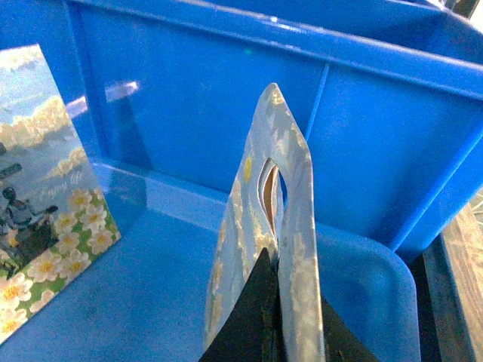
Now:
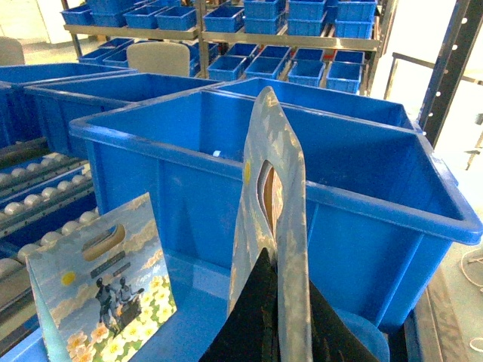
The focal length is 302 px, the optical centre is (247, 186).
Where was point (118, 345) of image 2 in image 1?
[20, 288]
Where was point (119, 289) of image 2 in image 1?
[5, 205]
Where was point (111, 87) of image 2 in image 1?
out of view
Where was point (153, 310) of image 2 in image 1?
[80, 237]
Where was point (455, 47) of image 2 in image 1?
out of view
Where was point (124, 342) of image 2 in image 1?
[30, 282]
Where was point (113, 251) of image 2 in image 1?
out of view
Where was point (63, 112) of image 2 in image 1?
out of view
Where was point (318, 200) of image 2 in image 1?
[329, 57]
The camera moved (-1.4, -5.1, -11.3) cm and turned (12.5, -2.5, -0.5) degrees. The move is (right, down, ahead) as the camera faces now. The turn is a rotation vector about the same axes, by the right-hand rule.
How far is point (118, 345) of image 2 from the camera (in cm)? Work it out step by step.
Match in image 1: (20, 288)
Lens distortion: small
With the camera's turn undone = (20, 288) rotated by (-12.5, 2.5, 0.5) degrees = (17, 361)
Parallax in x = 17 - 118 = -101 px
Pixels from centre = 17 - 247 = -230 px
Depth = (focal length * move right - pixels from centre * move ahead) / parallax = (302 * (-1.4) - (-230) * (-11.3)) / (-101) = (-422.8 - 2599) / (-101) = -3021.8 / (-101) = 29.9 cm
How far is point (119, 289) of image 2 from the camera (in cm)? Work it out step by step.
Match in image 1: (5, 205)
Lens distortion: small
With the camera's turn undone = (5, 205) rotated by (-12.5, 2.5, 0.5) degrees = (17, 269)
Parallax in x = 17 - 119 = -102 px
Pixels from centre = 17 - 247 = -230 px
Depth = (focal length * move right - pixels from centre * move ahead) / parallax = (302 * (-1.4) - (-230) * (-11.3)) / (-102) = (-422.8 - 2599) / (-102) = -3021.8 / (-102) = 29.6 cm
